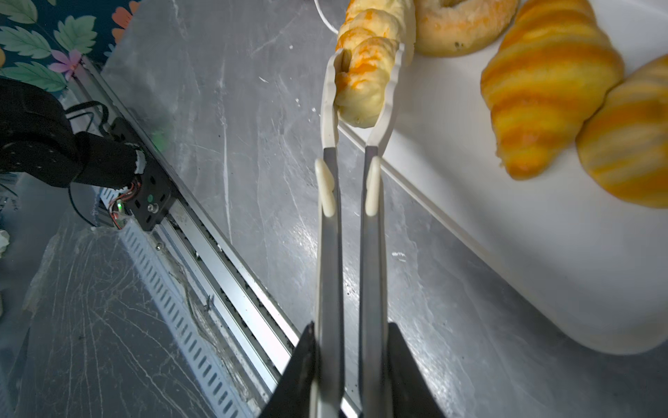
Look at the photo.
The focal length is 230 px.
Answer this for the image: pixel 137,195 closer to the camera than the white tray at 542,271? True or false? False
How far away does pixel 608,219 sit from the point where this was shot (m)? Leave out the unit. 0.17
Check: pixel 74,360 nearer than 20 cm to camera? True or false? False
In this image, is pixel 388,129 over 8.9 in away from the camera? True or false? False
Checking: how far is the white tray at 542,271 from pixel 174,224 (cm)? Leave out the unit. 42
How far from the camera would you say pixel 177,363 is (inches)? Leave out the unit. 11
